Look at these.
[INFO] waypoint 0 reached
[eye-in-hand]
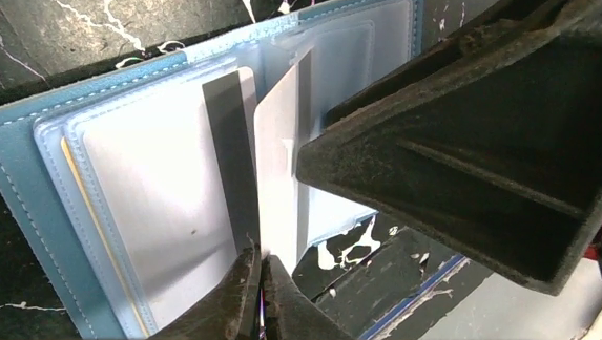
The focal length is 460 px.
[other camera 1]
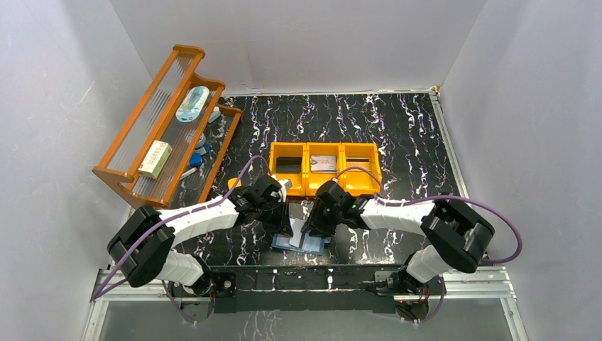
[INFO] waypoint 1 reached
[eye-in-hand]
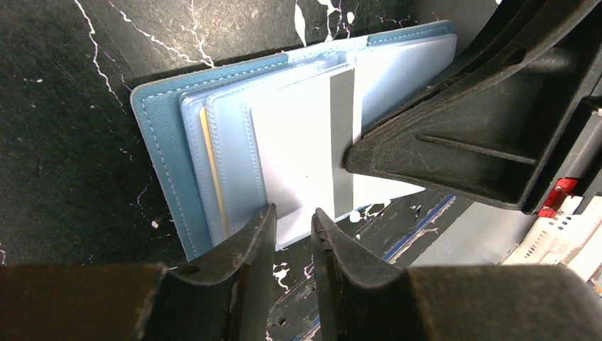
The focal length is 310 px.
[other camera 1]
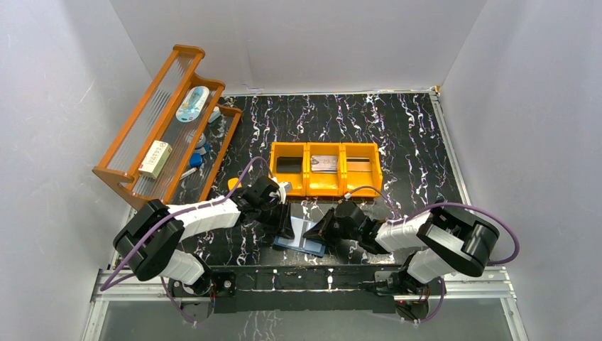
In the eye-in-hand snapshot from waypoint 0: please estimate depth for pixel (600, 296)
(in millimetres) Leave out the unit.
665
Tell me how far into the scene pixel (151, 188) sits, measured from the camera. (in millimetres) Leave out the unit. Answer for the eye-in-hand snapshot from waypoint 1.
116
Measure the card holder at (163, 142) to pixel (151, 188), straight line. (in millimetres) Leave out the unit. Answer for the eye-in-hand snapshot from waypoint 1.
21
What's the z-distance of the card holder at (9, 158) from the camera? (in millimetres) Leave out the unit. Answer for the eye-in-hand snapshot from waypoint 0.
113
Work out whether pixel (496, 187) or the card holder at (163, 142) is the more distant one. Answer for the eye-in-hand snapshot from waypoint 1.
pixel (496, 187)
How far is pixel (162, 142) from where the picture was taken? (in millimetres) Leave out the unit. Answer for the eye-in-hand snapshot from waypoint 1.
107
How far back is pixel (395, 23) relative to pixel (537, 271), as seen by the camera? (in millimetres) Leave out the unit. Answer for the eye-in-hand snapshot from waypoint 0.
64
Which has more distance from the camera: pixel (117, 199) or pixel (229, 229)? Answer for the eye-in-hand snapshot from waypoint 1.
pixel (229, 229)
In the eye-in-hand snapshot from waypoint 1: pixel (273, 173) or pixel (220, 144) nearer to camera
pixel (220, 144)
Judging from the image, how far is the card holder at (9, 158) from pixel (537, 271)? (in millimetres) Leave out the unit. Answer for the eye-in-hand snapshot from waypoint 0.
140
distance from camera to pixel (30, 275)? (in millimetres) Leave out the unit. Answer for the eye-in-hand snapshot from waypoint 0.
132
